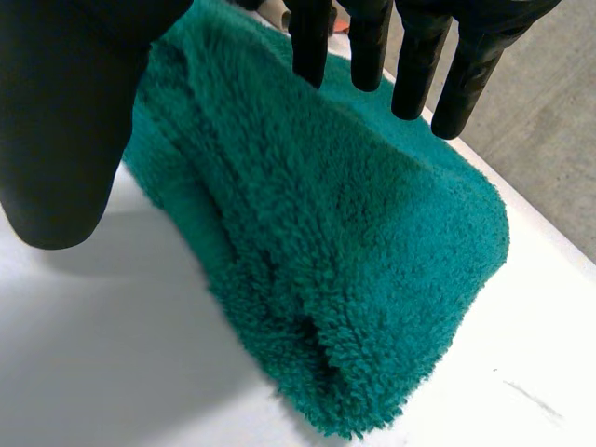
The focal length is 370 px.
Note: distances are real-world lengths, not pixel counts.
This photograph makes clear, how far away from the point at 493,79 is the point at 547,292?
0.472 m

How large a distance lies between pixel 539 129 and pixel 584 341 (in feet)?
1.447

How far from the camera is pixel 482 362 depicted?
186mm

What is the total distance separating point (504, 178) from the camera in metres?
0.639

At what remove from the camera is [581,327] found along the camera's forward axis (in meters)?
0.298

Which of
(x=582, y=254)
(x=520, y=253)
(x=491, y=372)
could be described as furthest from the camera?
(x=582, y=254)

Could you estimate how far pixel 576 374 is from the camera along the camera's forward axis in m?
0.232

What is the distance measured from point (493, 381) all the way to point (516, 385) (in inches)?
0.73

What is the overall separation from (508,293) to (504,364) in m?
0.084

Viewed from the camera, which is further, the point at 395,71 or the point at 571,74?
the point at 395,71

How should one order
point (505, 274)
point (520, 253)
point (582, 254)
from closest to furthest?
1. point (505, 274)
2. point (520, 253)
3. point (582, 254)

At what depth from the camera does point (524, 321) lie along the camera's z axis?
0.244 m

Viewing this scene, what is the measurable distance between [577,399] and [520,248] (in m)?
0.184

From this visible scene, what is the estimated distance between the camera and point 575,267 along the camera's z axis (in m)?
0.450

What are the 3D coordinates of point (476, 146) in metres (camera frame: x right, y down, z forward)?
(0.332, -0.135, 0.667)

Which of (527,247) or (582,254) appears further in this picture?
(582,254)

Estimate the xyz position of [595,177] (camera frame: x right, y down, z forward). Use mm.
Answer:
(461, -66, 556)

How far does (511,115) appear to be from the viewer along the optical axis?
2.053 ft

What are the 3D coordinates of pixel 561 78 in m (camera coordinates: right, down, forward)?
(0.423, -0.225, 0.577)

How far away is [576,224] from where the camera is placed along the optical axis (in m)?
0.575

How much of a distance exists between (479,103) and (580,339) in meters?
0.497

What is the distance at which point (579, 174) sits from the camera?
1.864 ft

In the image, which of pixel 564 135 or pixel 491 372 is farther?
pixel 564 135
